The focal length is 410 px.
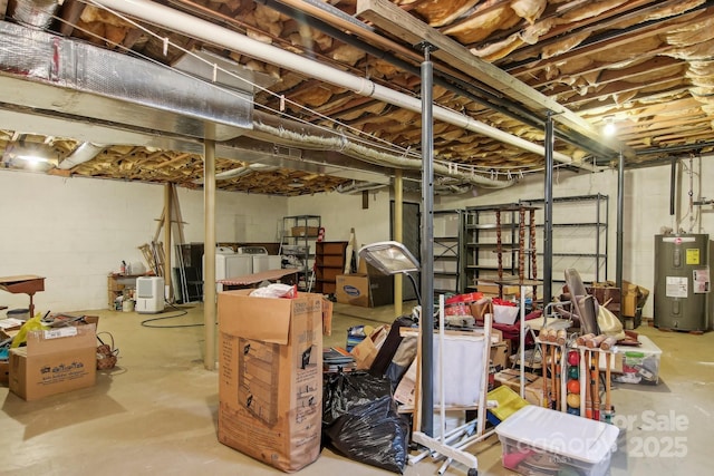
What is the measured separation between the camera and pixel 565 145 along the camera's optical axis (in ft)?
17.7

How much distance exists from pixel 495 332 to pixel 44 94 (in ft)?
9.88

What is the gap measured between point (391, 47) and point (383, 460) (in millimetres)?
2291

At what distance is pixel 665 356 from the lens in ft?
13.6

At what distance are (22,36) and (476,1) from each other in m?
2.29

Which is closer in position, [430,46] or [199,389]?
[430,46]

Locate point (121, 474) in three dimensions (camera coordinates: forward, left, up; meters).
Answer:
(2.08, 1.19, -1.20)

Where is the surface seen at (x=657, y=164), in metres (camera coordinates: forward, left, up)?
(5.72, -4.19, 1.03)

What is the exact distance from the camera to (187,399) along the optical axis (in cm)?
306

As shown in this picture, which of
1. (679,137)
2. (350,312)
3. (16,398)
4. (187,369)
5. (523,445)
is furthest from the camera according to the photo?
(350,312)

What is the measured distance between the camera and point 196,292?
8.05 meters

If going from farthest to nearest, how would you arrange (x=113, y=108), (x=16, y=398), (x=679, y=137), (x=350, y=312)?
(x=350, y=312) > (x=679, y=137) > (x=16, y=398) > (x=113, y=108)

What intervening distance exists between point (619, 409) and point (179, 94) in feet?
12.0

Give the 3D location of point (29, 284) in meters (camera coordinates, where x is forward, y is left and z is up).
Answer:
(3.88, 3.10, -0.44)

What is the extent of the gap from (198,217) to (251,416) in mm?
6681

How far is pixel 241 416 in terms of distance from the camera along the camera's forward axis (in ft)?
7.43

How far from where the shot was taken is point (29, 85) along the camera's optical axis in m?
2.13

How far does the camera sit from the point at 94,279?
702cm

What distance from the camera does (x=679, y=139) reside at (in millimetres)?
5047

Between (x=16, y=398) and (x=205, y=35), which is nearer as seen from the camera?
(x=205, y=35)

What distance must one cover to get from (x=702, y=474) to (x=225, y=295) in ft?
8.69

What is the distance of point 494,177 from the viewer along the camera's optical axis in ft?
21.8

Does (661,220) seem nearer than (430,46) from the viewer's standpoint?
No
